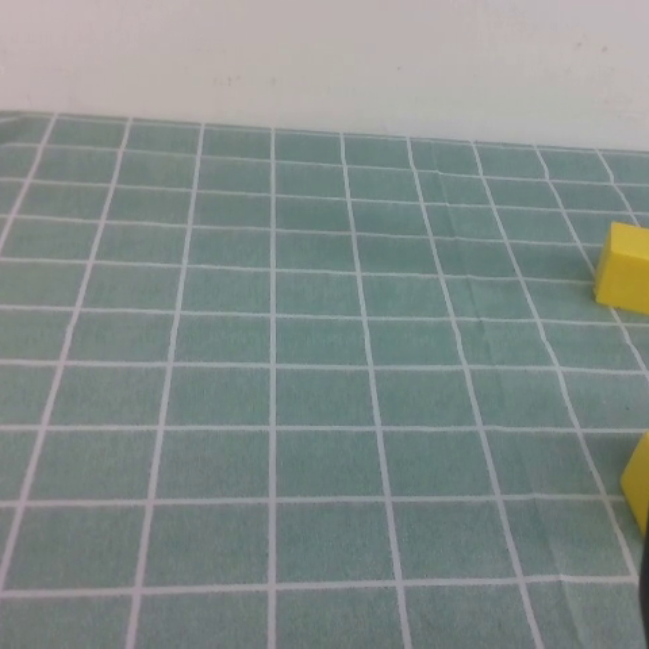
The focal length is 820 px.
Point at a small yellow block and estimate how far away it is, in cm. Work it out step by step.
Position in the image: (636, 262)
Edge pixels: (625, 308), (644, 229)
Apparent span = √((644 − 625)² + (308 − 229)²) = 81 px
True span ≈ 4.7 cm
Depth = focal length × true span ÷ apparent span = 820 × 4.7 ÷ 81 = 47.6 cm
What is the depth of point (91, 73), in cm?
57.3
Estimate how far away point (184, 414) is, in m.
0.38
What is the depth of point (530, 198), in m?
0.58
